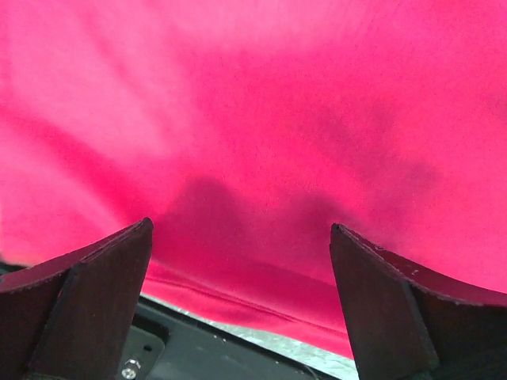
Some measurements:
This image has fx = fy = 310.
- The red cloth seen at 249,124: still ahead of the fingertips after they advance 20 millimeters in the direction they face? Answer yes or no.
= yes
